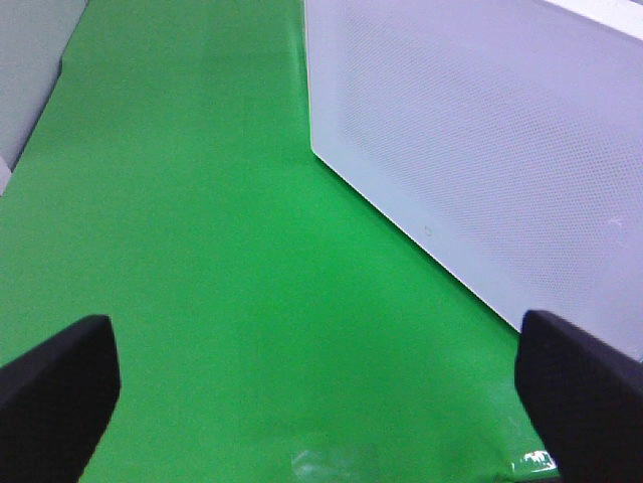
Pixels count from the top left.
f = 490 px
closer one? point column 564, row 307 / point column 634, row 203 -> point column 634, row 203
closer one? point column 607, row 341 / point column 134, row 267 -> point column 607, row 341
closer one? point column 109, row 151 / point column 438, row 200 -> point column 438, row 200
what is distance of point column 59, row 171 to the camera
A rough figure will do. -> 58 centimeters
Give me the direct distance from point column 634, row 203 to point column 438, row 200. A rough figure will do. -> 16 centimeters
